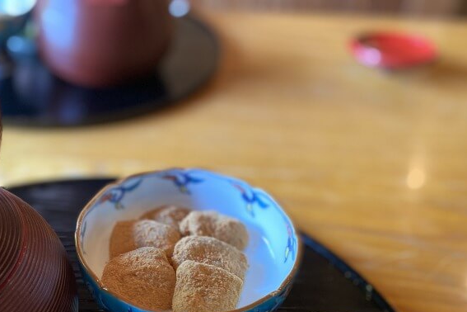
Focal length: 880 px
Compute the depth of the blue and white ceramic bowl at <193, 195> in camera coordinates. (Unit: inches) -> 23.7
